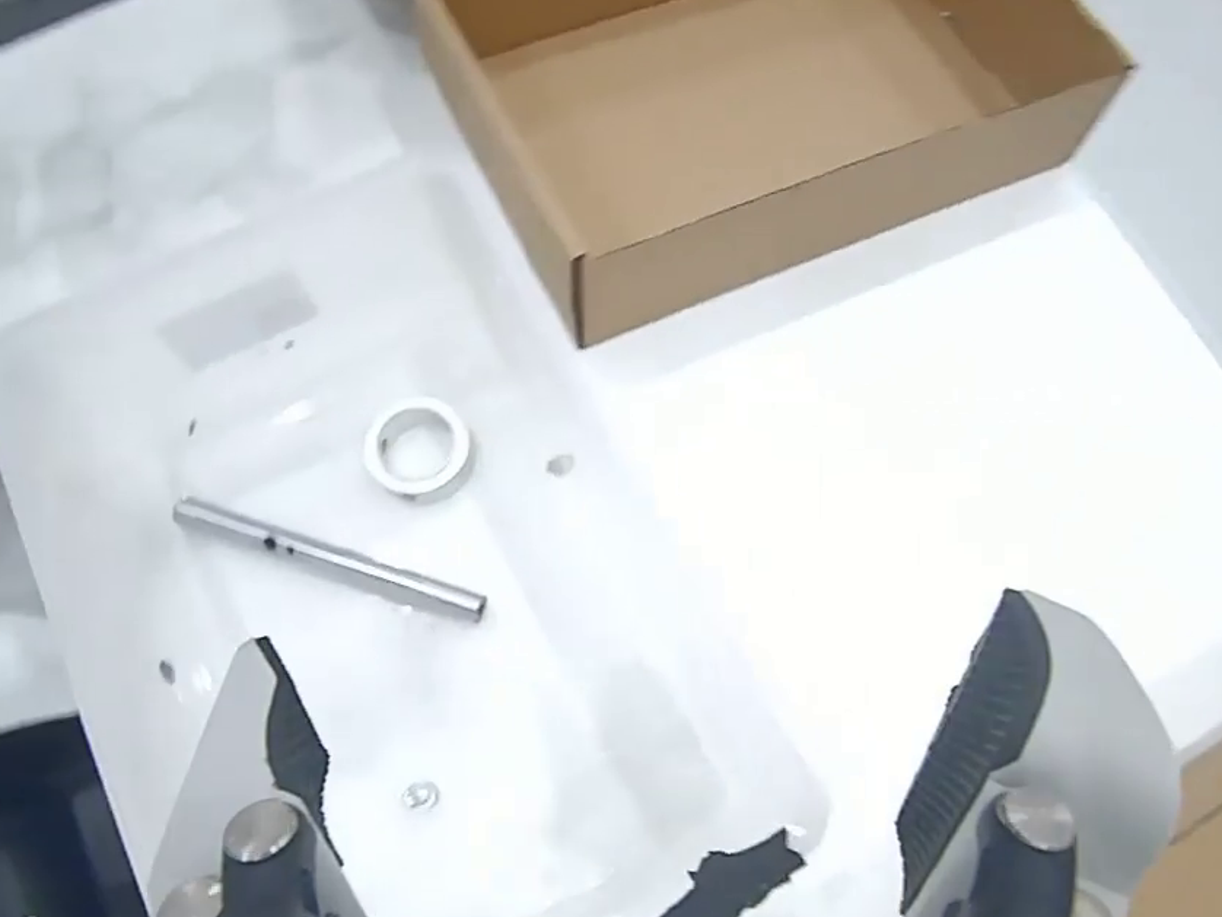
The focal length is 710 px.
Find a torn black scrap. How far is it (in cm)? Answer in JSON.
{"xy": [726, 884], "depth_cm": 21.6}
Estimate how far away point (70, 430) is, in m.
0.329
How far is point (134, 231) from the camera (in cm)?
36.8
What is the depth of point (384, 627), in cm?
31.7
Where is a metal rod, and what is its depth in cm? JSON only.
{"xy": [337, 563], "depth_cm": 31.7}
